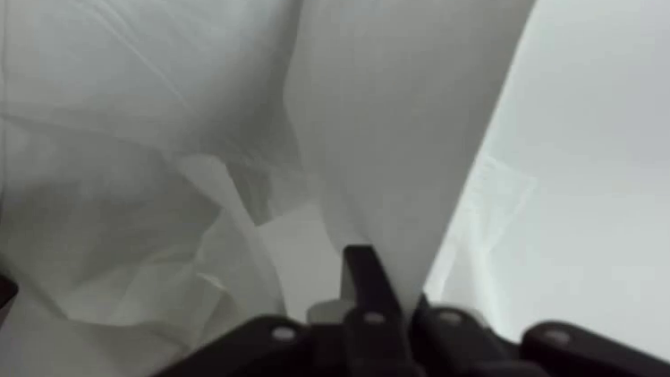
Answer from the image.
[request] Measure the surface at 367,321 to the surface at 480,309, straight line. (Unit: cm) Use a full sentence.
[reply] The estimated distance from the surface at 480,309 to the surface at 367,321 is 19.7 cm.
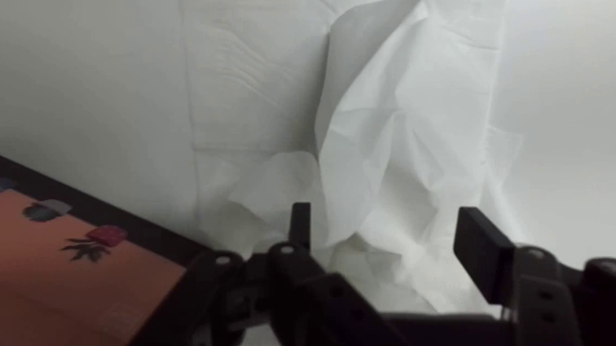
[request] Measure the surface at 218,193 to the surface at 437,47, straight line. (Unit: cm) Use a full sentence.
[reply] The estimated distance from the surface at 437,47 to the surface at 218,193 is 19.6 cm.
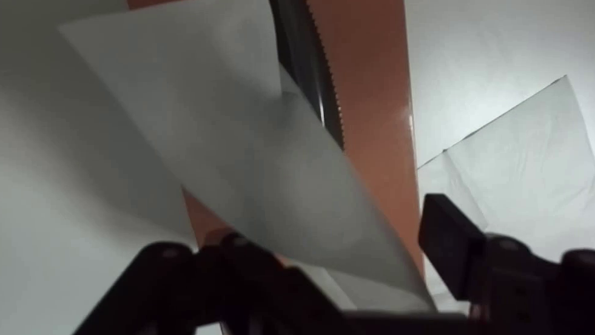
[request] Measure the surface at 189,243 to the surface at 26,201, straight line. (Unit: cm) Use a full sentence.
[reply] The estimated distance from the surface at 26,201 to the surface at 189,243 is 12.5 cm.
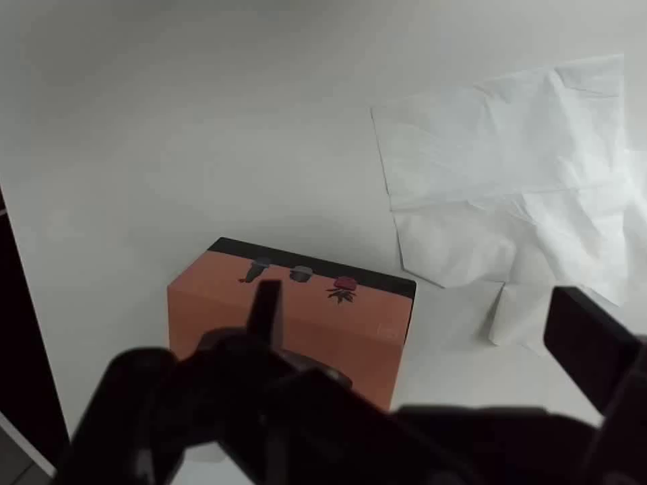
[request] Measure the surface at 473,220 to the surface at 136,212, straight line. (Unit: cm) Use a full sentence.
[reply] The estimated distance from the surface at 136,212 to the surface at 473,220 is 39.9 cm.
